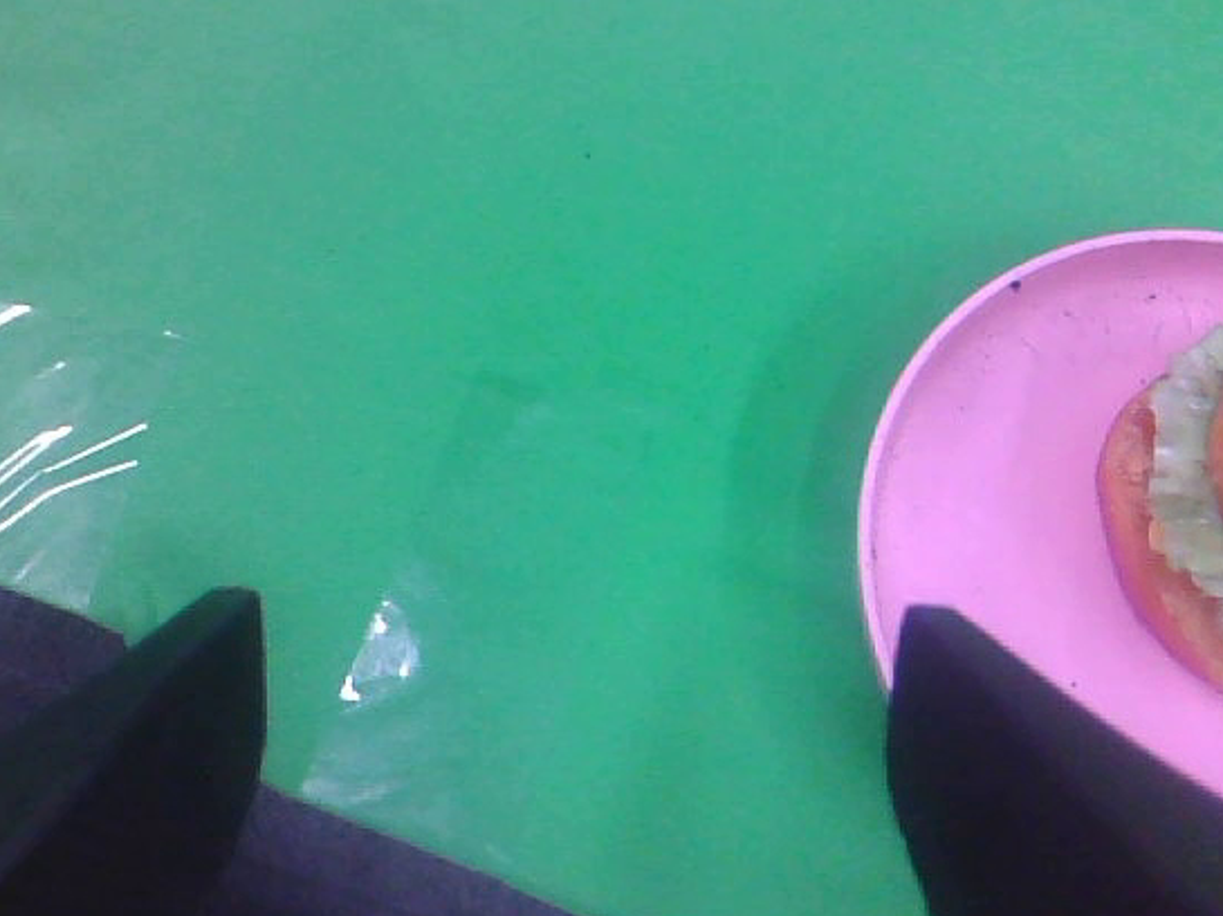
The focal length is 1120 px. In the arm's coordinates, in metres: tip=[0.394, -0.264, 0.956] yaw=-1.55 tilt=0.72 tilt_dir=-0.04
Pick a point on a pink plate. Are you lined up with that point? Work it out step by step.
Pink plate: at (981, 526)
Spot straight below the gripper: (535, 745)
Error right in the image ≈ 0.126 m
Error up in the image ≈ 0.059 m
Image right, in the arm's axes = (cos(yaw), sin(yaw)) = (cos(-1.55), sin(-1.55)) = (0.021, -1.000)
Image up, in the arm's axes = (-sin(yaw), cos(yaw)) = (1.000, 0.021)
Move = error right · image right + error up · image up = 0.126 · (0.021, -1.000) + 0.059 · (1.000, 0.021) = (0.062, -0.125) m
New position = tip + move = (0.394, -0.264) + (0.062, -0.125) = (0.456, -0.389) m
Distance to move = √(0.062² + (-0.125)²) = 0.140 m
Lined up (within 0.02 m)? 0.140 ≥ 0.02, so no
